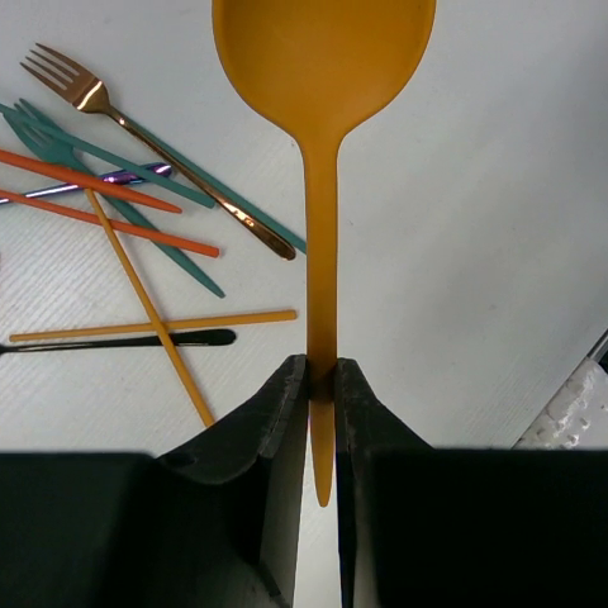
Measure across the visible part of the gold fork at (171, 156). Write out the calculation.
Physical span ≈ 20.7 cm
Opposite edges: (30, 50), (294, 248)
Apparent span = sqrt((294 - 30)^2 + (248 - 50)^2) = 330 px
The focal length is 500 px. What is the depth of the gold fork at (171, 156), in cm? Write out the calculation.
Depth = focal length * physical span / apparent span = 500 * 20.7 / 330 = 31.4 cm
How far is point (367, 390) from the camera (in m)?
0.114
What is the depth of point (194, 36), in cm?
32.9
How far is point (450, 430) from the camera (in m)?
0.390
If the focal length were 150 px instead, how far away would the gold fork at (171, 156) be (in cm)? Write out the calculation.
Depth = focal length * physical span / apparent span = 150 * 20.7 / 330 = 9.4 cm
